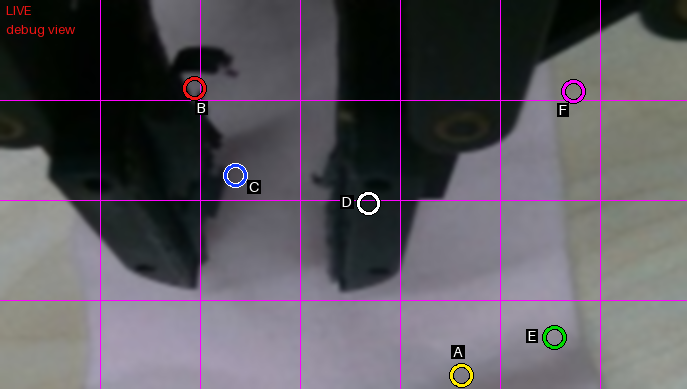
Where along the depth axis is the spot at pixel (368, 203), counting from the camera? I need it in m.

About 0.076 m

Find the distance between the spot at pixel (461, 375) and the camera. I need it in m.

About 0.108 m

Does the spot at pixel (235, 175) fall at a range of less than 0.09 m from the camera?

No

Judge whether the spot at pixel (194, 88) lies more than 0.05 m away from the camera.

Yes

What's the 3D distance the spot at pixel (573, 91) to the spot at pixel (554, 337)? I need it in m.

About 0.040 m

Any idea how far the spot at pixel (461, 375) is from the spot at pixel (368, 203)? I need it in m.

About 0.046 m

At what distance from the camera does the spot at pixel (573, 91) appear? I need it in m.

About 0.112 m

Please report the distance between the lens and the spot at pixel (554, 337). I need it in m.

About 0.108 m

